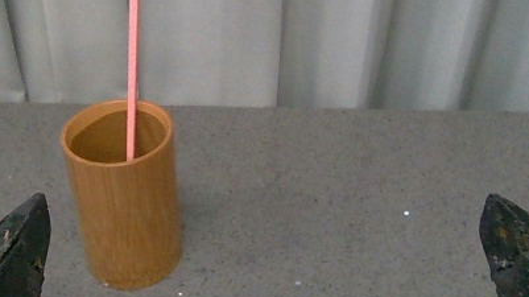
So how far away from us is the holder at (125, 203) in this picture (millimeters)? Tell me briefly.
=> In camera coordinates, the holder at (125, 203) has a depth of 369 mm.
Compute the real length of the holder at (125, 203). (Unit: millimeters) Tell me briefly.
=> At its longest, the holder at (125, 203) measures roughly 150 mm.
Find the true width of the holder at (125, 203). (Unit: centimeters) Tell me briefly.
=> The physical width of the holder at (125, 203) comes out to 7.3 cm.
